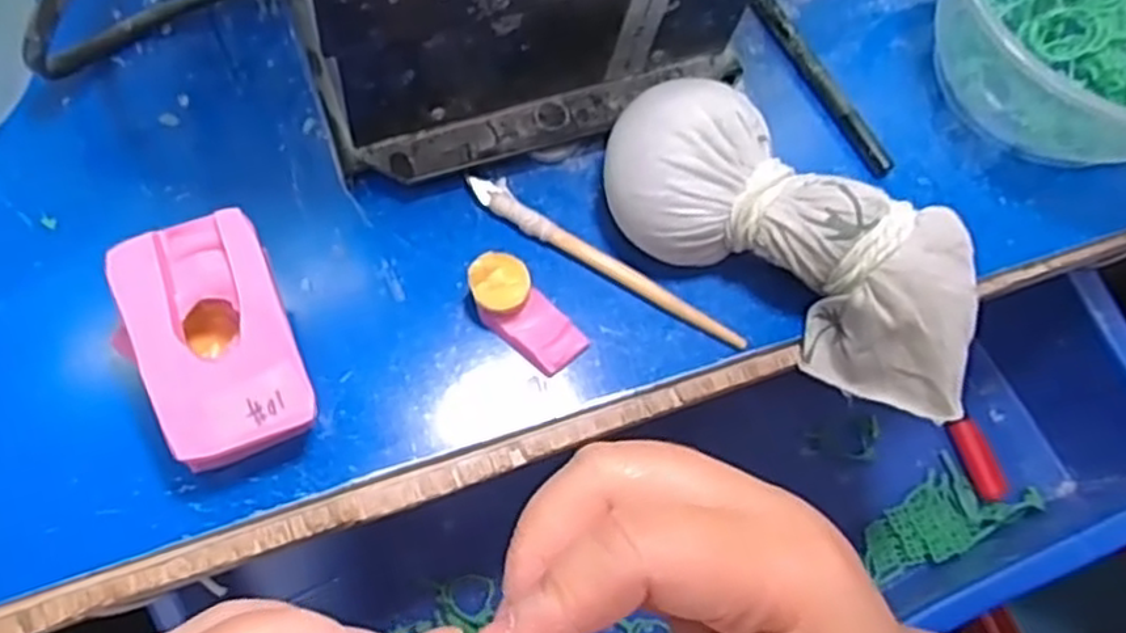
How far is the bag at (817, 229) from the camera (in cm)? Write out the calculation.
Opposite edges: (607, 141), (971, 345)
Real size across the view: about 14.3 cm
Size in the image = sqrt((971 - 607)^2 + (345 - 141)^2) = 417 px
Focal length: about 850 px
Distance = focal length * real size / size in the image = 850 * 14.3 / 417 = 29.1 cm
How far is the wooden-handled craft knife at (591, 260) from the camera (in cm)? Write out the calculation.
Opposite edges: (468, 177), (739, 351)
Real size across the view: about 11.8 cm
Size in the image = sqrt((739 - 468)^2 + (351 - 177)^2) = 322 px
Distance = focal length * real size / size in the image = 850 * 11.8 / 322 = 31.1 cm
